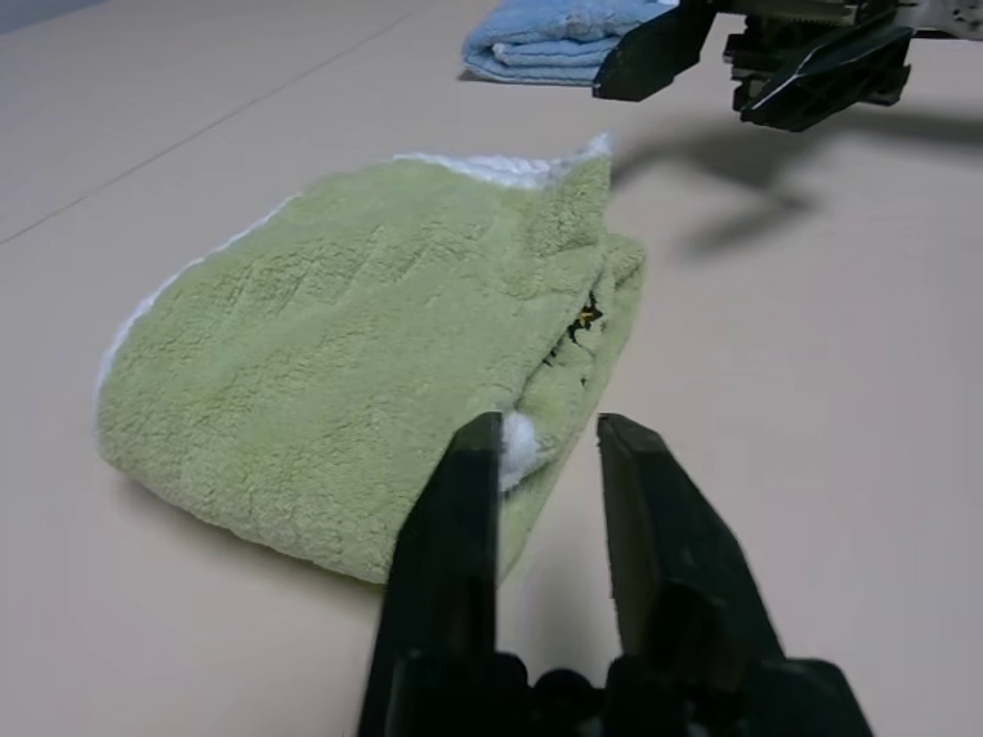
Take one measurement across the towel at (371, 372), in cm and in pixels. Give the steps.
True span ≈ 18.1 cm
Edge pixels: (96, 398), (621, 349)
Span in pixels = √((621 - 96)² + (398 - 349)²) = 527 px
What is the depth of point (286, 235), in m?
0.208
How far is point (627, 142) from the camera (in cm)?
38.0
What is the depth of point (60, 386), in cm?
26.8
